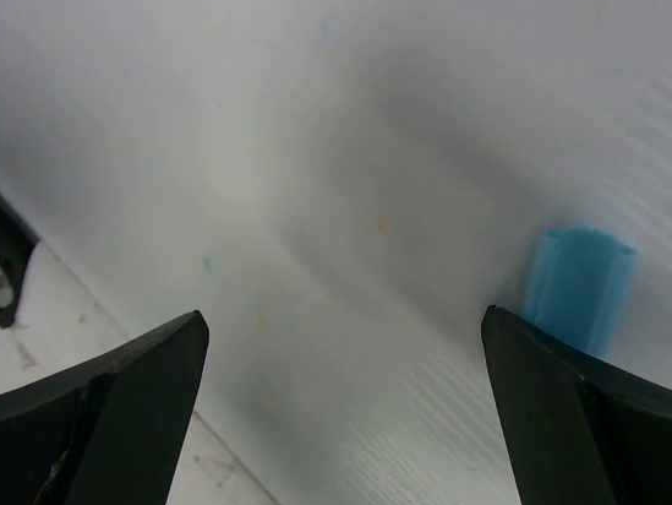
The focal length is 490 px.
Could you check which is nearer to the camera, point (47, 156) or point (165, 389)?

Point (165, 389) is the nearer one.

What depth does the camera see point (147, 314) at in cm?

Roughly 23.0 centimeters.

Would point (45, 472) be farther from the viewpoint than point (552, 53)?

No.

